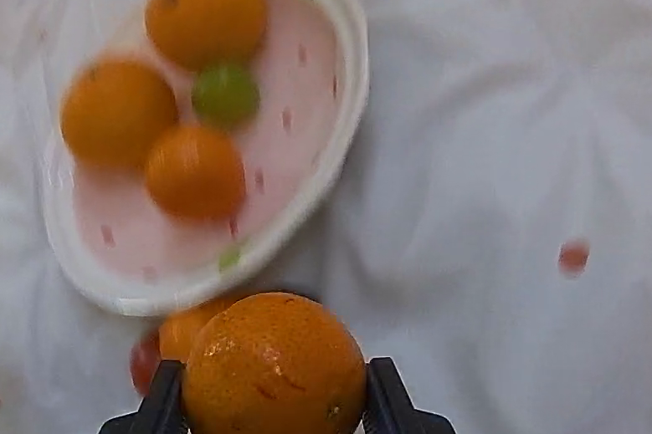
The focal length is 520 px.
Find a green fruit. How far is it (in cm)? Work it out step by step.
Pixel: (223, 95)
Edge pixels: (196, 112), (253, 80)
Size in the image = sqrt((253 - 196)^2 + (112 - 80)^2) = 65 px
True size: about 3.1 cm
Distance from the camera = focal length * true size / size in the image = 520 * 3.1 / 65 = 24.8 cm
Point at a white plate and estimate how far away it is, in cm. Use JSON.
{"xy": [126, 295], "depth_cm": 22.5}
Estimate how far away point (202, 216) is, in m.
0.23
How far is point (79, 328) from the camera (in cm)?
26.7
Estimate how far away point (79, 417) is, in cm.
25.3
